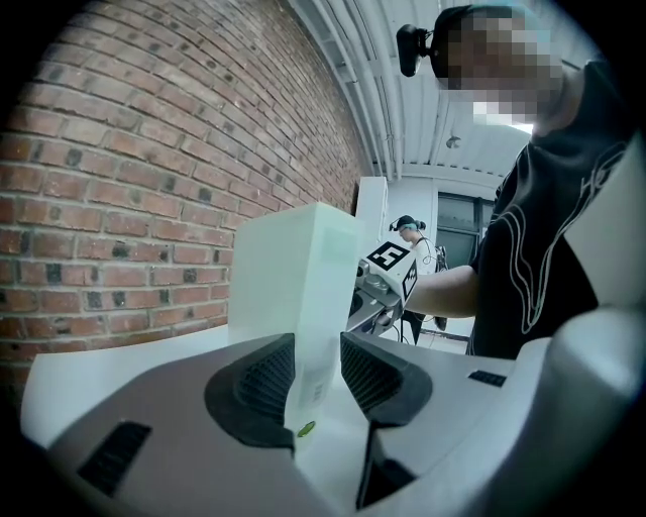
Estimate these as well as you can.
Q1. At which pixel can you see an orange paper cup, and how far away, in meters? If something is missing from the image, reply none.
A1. none

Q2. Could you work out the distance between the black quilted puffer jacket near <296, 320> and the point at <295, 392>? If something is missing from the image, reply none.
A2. none

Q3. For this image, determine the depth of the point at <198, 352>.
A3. The point at <198, 352> sits about 0.289m away.

